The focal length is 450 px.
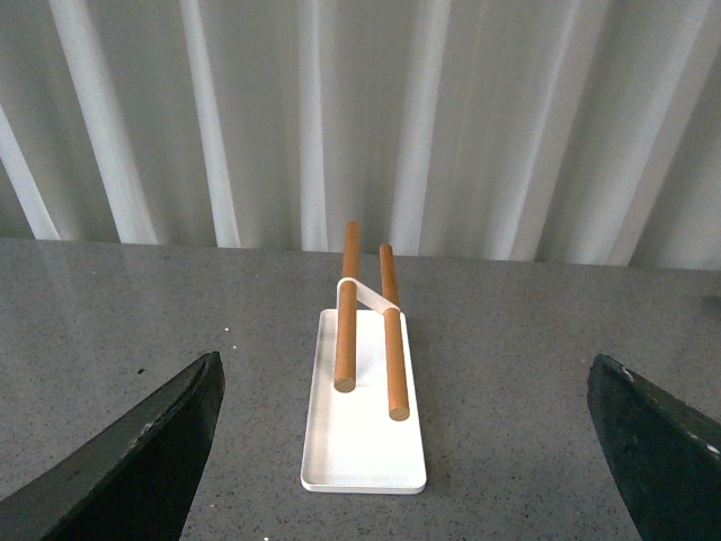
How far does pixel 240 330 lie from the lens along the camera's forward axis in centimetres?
55.1

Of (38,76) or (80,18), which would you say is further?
(38,76)

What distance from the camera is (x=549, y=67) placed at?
22.38 inches

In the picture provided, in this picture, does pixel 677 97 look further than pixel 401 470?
Yes

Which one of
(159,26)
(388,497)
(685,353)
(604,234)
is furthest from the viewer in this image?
(604,234)

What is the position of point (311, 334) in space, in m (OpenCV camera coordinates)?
(-0.059, 0.069, 0.549)

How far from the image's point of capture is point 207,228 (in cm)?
76.2

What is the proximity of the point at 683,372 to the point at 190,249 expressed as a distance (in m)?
0.702

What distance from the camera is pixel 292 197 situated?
72.1 centimetres

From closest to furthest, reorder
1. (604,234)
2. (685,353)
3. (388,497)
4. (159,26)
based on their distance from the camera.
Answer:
(388,497), (685,353), (159,26), (604,234)

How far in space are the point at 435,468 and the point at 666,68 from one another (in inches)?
22.38

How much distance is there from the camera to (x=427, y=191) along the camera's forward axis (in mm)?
666

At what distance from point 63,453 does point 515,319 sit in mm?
517

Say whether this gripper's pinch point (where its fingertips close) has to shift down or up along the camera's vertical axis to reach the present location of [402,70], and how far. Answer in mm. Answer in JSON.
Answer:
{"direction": "up", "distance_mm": 297}

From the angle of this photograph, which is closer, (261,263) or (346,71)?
(346,71)

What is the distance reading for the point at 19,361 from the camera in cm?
49.2

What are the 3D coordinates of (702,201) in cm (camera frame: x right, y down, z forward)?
(52.8, -11.8, 68.7)

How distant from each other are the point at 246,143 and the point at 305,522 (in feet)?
1.651

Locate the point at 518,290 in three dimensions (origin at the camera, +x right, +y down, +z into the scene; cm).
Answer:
(23.3, 1.9, 65.8)

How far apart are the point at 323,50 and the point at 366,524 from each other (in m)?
0.527

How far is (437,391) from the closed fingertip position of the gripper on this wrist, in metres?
0.392

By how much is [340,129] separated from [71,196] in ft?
1.501

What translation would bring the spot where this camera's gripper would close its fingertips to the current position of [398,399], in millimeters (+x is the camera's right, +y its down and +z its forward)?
(17, 62, 205)

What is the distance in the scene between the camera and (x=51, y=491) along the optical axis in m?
0.060

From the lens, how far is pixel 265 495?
0.367 metres

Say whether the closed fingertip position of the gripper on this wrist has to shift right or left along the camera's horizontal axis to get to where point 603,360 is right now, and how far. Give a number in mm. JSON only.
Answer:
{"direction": "right", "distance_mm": 44}

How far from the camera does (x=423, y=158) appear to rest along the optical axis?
640 mm
